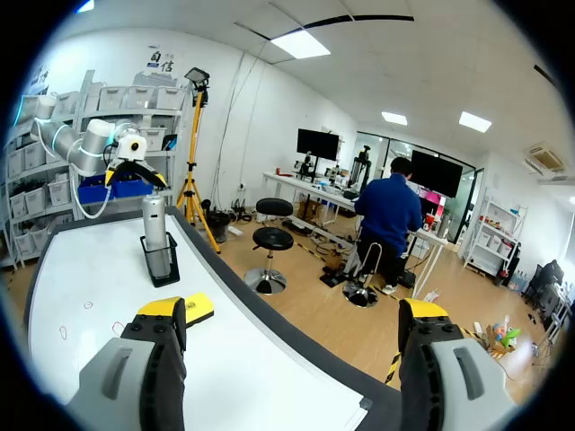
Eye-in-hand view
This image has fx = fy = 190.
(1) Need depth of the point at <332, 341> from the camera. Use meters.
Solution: around 1.106 m
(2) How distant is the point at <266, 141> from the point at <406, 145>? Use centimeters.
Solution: around 428.0 cm
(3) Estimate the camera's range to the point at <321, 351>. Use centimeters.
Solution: around 28.7 cm
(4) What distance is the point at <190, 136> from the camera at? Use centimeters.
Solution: around 205.1 cm
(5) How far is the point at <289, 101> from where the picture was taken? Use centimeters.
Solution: around 308.6 cm
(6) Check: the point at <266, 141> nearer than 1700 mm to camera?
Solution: no
